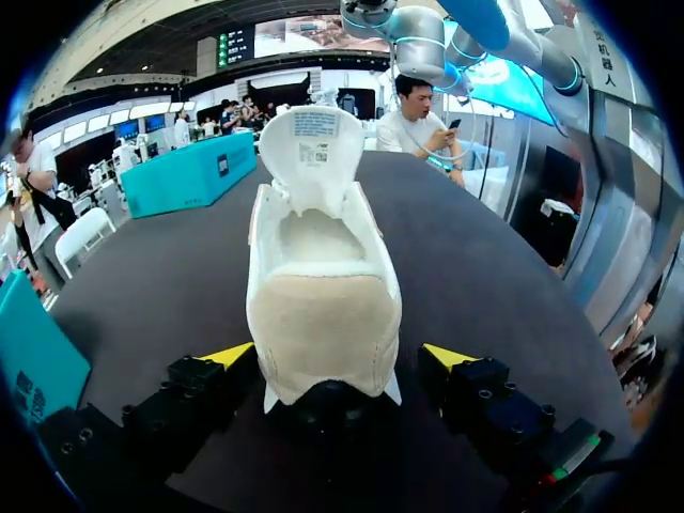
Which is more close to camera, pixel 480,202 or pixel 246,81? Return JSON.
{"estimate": "pixel 480,202"}
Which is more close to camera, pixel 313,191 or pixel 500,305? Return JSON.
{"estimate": "pixel 313,191"}
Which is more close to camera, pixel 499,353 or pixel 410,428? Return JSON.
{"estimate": "pixel 410,428"}
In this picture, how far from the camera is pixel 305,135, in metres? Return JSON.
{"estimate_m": 0.142}
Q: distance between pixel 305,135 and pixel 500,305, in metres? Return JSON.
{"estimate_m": 0.258}
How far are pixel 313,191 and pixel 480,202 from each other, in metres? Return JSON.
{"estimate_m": 0.466}
